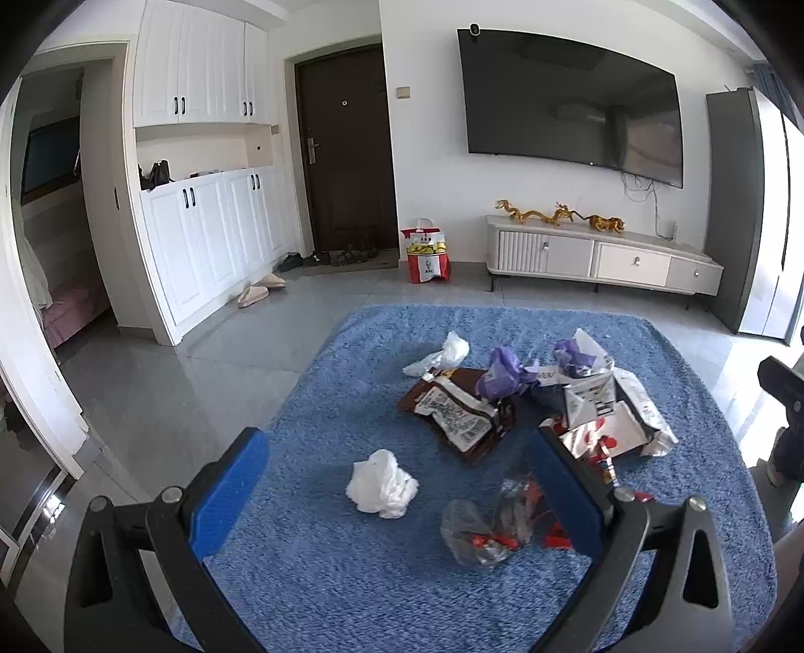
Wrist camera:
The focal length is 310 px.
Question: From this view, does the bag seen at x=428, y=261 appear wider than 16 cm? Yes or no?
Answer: yes

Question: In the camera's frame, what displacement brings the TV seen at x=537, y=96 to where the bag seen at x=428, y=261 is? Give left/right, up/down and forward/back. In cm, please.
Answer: left: 63.4 cm; down: 95.9 cm; forward: 56.9 cm

